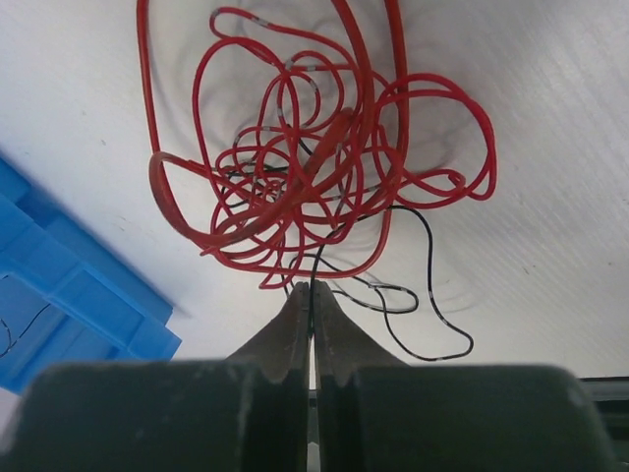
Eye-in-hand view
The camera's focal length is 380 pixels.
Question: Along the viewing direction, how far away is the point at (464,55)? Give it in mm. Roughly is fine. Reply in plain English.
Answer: The picture puts the point at (464,55) at a depth of 103 mm.

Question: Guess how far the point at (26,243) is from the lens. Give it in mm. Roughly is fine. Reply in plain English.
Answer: The picture puts the point at (26,243) at a depth of 243 mm.

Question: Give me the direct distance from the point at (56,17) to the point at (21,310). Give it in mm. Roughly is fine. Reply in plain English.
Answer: A straight line from the point at (56,17) to the point at (21,310) would be 394 mm long.

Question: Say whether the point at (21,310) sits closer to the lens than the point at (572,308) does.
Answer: Nope.

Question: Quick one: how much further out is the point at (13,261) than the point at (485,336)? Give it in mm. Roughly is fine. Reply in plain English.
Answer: The extra depth of the point at (13,261) over the point at (485,336) is 34 mm.

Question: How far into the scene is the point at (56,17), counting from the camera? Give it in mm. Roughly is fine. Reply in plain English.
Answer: Relative to the camera, the point at (56,17) sits at a depth of 144 mm.

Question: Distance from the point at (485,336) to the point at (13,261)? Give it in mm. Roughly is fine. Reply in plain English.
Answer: The real-world distance between the point at (13,261) and the point at (485,336) is approximately 284 mm.

